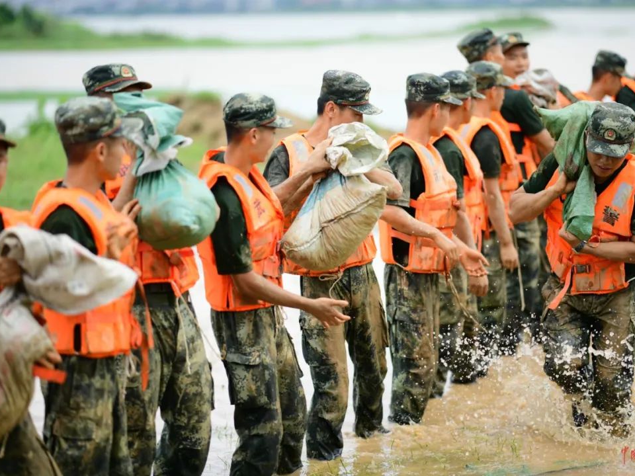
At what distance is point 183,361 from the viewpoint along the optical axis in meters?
11.3

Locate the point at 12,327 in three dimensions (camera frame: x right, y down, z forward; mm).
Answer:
(-1211, 355, 9179)

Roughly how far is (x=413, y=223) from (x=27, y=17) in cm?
4183

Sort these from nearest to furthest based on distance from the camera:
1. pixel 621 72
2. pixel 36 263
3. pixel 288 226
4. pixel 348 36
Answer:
pixel 36 263 → pixel 288 226 → pixel 621 72 → pixel 348 36

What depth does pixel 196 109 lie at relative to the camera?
36.7 meters

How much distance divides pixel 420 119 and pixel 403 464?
2444 mm

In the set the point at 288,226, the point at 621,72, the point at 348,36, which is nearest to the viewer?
the point at 288,226

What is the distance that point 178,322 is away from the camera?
36.9 ft

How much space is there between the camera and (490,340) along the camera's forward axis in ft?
60.4

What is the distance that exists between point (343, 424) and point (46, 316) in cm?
593

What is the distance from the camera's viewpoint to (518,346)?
1937 cm

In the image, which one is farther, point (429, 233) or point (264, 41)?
point (264, 41)

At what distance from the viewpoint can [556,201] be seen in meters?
14.5

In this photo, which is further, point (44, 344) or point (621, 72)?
point (621, 72)

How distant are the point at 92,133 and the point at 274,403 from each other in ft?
8.24

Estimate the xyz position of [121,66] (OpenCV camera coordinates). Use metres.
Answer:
(-1.06, -0.93, 12.55)

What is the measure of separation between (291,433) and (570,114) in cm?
270

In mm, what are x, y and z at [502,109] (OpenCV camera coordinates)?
(1568, -1091, 19600)

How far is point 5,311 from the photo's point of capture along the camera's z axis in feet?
30.4

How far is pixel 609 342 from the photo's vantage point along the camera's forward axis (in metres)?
14.1

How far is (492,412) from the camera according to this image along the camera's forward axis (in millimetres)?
16009

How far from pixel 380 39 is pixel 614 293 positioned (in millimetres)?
44315

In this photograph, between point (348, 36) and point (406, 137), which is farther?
point (348, 36)
